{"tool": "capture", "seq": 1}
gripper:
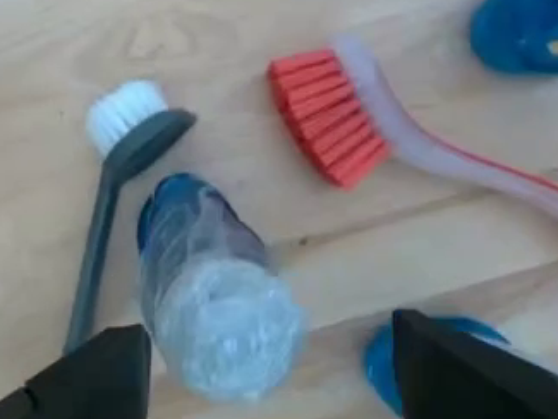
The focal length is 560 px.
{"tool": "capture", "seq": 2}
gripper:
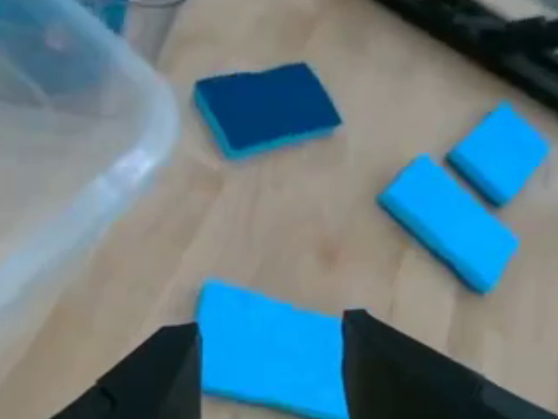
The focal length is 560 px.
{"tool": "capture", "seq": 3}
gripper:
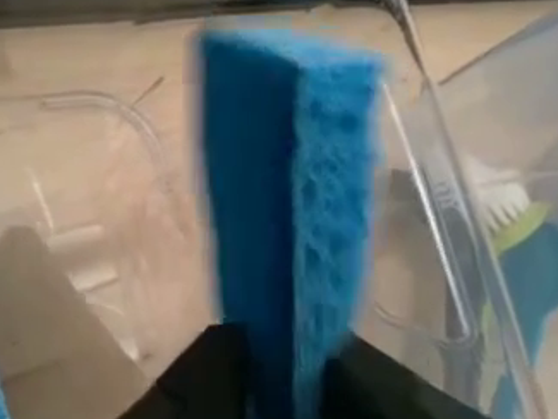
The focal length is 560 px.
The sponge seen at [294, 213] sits 82 millimetres from the camera.
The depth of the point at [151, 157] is 203 millimetres.
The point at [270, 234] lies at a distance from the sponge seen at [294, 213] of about 7 millimetres.
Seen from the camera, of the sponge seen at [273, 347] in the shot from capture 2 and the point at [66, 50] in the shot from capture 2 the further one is the sponge seen at [273, 347] in the shot from capture 2.
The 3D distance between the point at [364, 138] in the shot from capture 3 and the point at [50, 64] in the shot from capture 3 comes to 145 millimetres.
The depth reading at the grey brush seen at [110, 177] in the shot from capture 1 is 250 millimetres.
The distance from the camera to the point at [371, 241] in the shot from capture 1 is 287 millimetres.
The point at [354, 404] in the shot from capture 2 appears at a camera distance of 98 millimetres.
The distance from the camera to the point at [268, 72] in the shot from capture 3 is 85 millimetres.
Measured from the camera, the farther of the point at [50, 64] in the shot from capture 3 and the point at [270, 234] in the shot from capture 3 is the point at [50, 64] in the shot from capture 3.
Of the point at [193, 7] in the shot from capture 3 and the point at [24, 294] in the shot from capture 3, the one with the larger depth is the point at [193, 7] in the shot from capture 3.
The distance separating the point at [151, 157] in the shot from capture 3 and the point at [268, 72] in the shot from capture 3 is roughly 126 millimetres.
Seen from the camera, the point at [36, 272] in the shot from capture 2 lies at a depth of 155 millimetres.
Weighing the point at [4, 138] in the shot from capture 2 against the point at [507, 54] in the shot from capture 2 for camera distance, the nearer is the point at [4, 138] in the shot from capture 2.
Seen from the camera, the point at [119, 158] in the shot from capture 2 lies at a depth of 188 millimetres.
